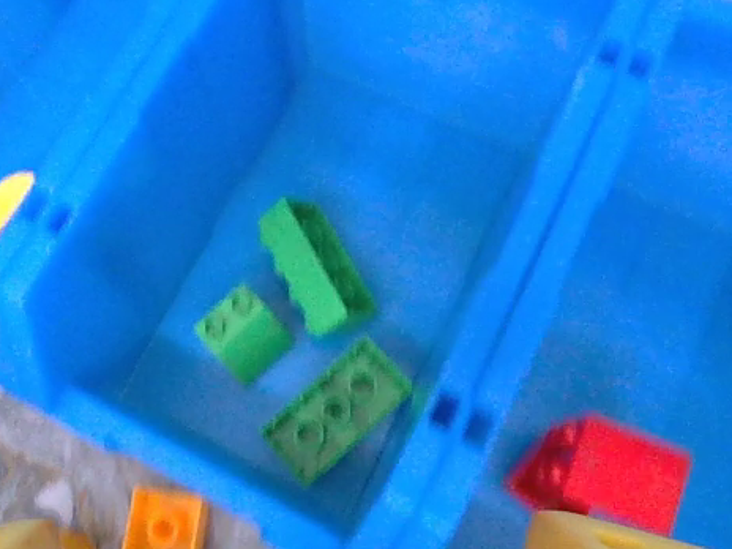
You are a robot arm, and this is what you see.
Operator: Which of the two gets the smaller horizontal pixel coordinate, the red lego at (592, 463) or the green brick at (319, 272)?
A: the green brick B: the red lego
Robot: A
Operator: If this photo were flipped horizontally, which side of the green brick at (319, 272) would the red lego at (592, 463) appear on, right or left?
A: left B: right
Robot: A
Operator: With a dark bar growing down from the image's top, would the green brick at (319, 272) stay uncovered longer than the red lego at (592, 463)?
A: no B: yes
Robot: A
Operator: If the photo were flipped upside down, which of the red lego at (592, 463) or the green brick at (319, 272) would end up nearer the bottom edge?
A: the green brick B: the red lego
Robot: A
